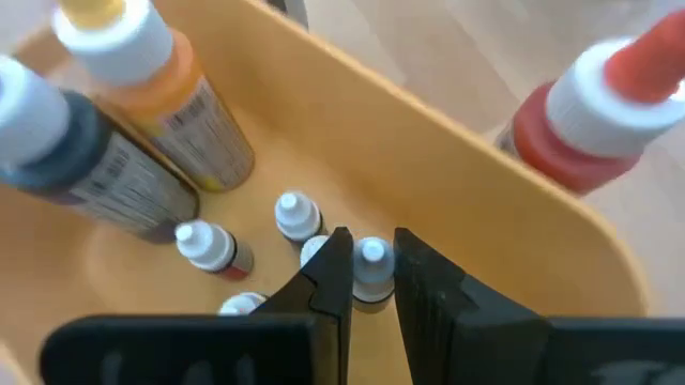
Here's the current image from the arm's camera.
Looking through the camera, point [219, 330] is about 34 mm away.
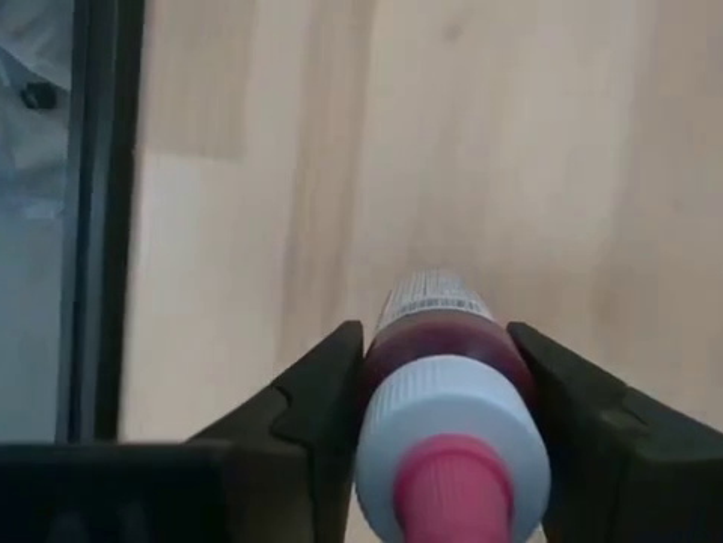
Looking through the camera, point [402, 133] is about 177 mm away.
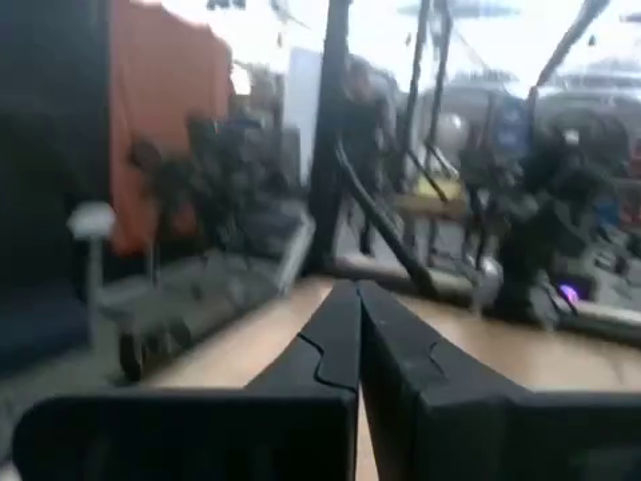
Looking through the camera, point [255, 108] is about 2889 mm away.
